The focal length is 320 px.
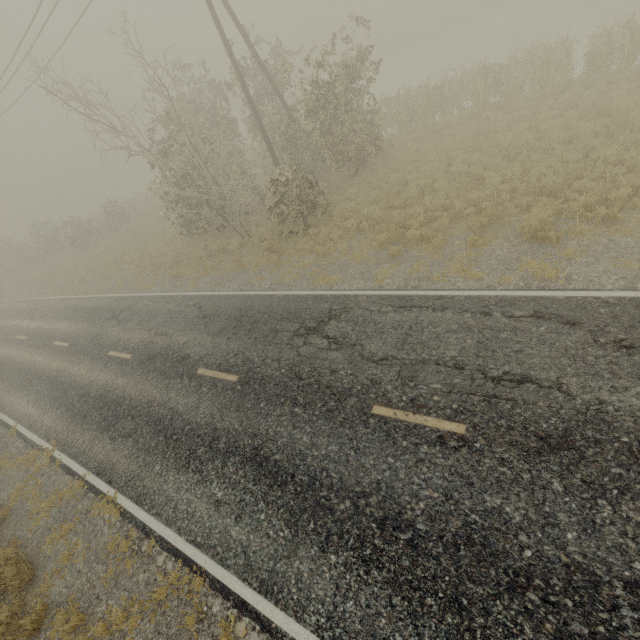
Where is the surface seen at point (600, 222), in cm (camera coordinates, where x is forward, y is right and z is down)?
(808, 708, -246)

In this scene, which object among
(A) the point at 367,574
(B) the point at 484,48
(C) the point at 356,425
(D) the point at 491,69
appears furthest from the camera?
(B) the point at 484,48

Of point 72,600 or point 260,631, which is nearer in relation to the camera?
point 260,631

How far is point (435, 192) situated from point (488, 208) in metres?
3.75

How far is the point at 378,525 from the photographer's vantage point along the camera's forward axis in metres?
5.16

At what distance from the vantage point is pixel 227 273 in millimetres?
14555

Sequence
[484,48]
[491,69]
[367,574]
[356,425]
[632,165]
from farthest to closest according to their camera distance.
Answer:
[484,48], [491,69], [632,165], [356,425], [367,574]

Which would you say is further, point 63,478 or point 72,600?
point 63,478

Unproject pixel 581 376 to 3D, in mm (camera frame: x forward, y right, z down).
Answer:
(5496, 4491, 970)

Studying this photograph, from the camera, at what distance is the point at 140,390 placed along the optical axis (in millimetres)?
10367

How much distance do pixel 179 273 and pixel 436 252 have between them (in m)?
12.8

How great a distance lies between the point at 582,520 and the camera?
168 inches

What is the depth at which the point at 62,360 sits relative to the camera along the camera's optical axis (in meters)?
14.4

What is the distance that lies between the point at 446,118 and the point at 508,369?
51.6 ft

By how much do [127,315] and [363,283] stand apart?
459 inches

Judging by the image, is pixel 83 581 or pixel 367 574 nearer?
pixel 367 574

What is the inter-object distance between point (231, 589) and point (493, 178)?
1306 cm

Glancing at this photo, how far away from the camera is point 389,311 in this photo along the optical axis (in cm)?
851

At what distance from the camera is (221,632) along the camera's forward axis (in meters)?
5.09

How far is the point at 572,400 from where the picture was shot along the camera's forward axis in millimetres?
5289

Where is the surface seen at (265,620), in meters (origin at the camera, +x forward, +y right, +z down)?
(4.98, -0.85, 4.68)

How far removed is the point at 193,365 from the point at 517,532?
8.97 m

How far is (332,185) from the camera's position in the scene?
16891 millimetres
